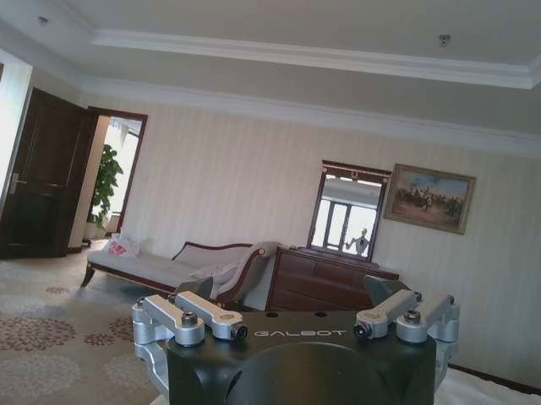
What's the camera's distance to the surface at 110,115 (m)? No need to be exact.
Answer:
4.18
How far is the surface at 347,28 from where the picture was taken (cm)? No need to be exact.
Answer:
234
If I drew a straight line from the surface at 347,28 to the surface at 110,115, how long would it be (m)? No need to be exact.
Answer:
3.15
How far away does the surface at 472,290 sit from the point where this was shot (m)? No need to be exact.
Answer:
3.20
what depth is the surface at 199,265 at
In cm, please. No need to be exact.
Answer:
369
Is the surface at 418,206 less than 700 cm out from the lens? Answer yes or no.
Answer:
Yes
